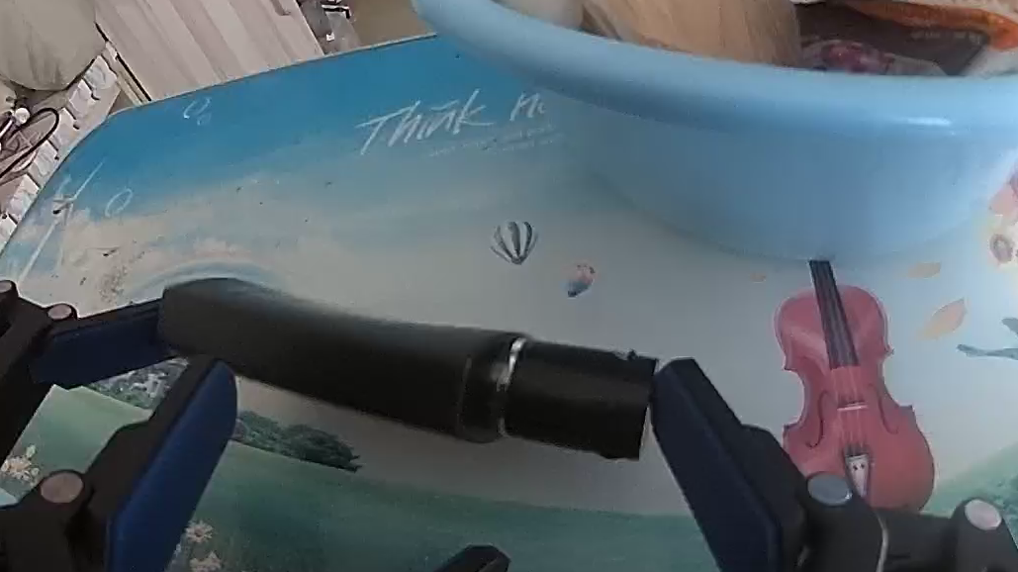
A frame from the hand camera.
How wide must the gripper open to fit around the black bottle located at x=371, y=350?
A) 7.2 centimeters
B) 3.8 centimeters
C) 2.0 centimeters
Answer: C
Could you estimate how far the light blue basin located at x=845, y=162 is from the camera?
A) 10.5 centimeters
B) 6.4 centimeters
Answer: A
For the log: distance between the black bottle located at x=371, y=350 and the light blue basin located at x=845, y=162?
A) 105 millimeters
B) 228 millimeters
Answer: A
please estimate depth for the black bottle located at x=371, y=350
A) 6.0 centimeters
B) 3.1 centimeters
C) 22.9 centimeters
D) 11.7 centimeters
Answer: D
